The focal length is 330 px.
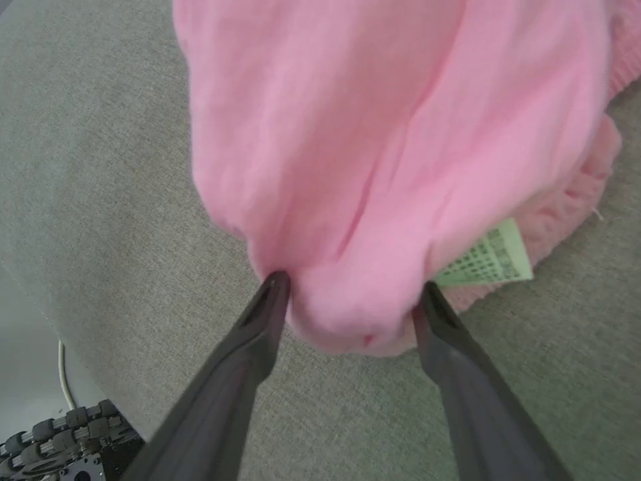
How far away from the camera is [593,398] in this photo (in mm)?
99

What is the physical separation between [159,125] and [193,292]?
0.098 m

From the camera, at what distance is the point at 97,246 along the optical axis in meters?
0.198

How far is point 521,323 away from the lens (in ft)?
0.363

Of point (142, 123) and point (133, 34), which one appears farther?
point (133, 34)

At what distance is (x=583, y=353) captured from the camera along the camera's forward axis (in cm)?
10.2

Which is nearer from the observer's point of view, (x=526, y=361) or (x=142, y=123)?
(x=526, y=361)

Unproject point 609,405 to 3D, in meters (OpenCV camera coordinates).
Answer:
(0.095, 0.054, 0.098)

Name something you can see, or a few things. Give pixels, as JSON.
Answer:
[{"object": "pale printed label", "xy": [488, 261]}]

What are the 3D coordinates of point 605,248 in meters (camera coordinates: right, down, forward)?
(0.100, 0.003, 0.106)

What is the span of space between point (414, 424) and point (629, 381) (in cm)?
7.3

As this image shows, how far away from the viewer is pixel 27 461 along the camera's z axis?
1.156ft

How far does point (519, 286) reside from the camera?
0.370 ft

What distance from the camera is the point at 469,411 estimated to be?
0.064m

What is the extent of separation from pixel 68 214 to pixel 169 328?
109 mm

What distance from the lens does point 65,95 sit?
0.770 ft

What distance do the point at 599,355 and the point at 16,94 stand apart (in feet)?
1.313

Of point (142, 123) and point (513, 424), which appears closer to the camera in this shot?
point (513, 424)
